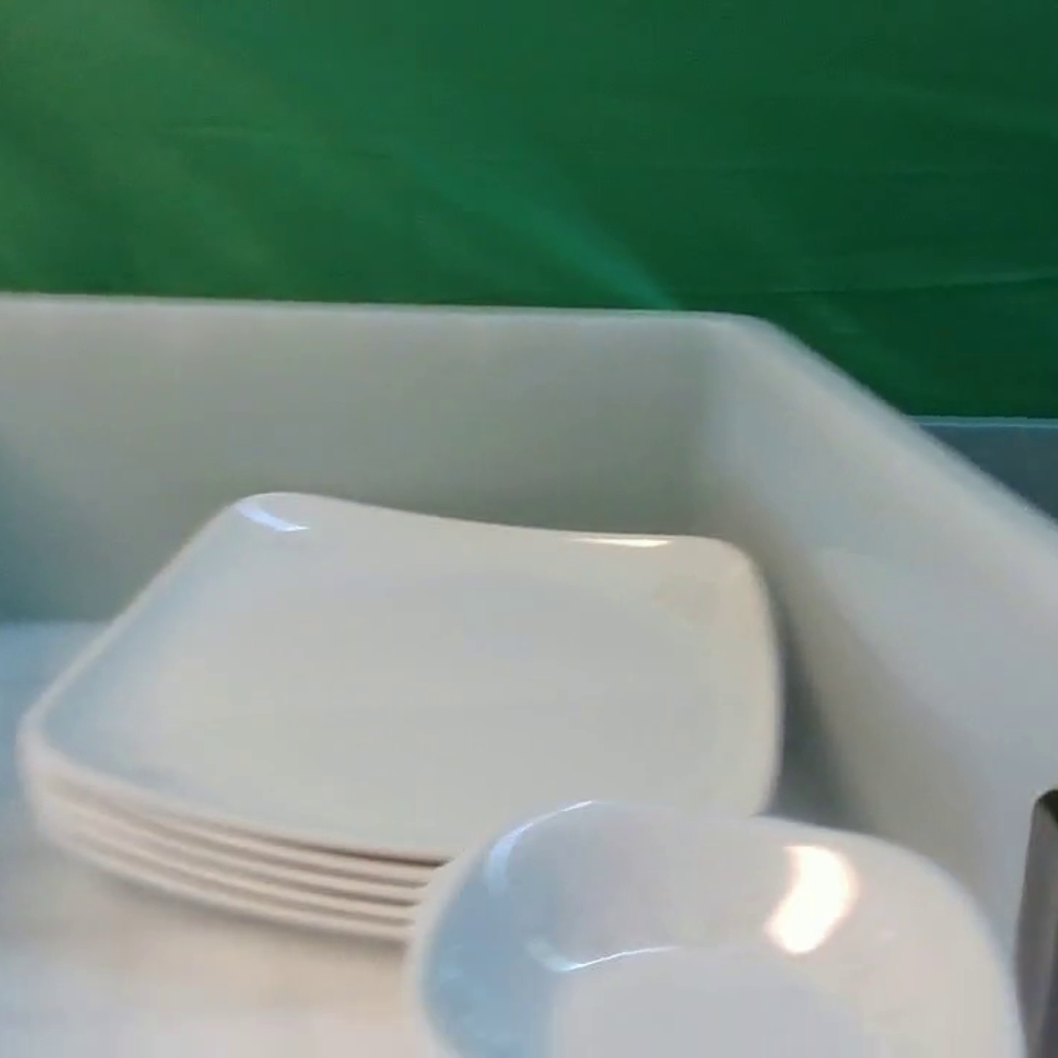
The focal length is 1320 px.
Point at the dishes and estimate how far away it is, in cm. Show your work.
Location: (701, 941)
Edges: (422, 930), (991, 930)
Size in the image = 991 - 422 = 569 px
True size: about 12.6 cm
Distance from the camera = focal length * true size / size in the image = 1320 * 12.6 / 569 = 29.2 cm
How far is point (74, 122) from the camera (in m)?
0.540
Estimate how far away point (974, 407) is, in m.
0.692
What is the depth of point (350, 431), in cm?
58.1
